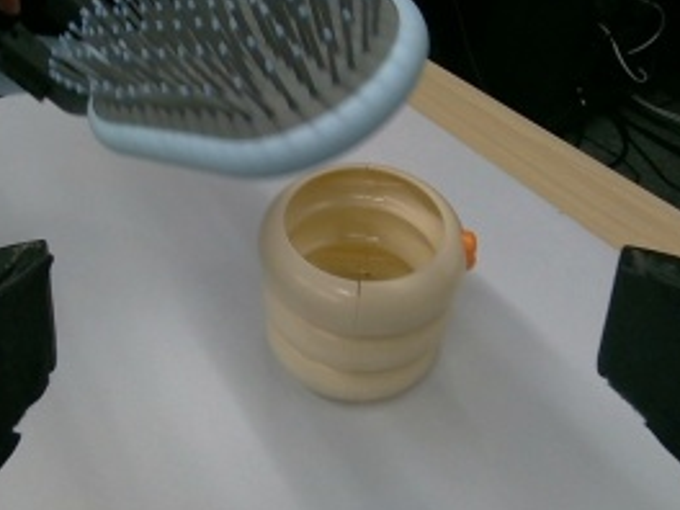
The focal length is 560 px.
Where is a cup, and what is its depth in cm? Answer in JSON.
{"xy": [367, 248], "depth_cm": 32.0}
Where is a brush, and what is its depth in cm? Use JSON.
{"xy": [240, 60], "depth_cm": 14.0}
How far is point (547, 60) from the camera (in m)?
1.344
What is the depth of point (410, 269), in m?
0.307
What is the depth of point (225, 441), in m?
0.300
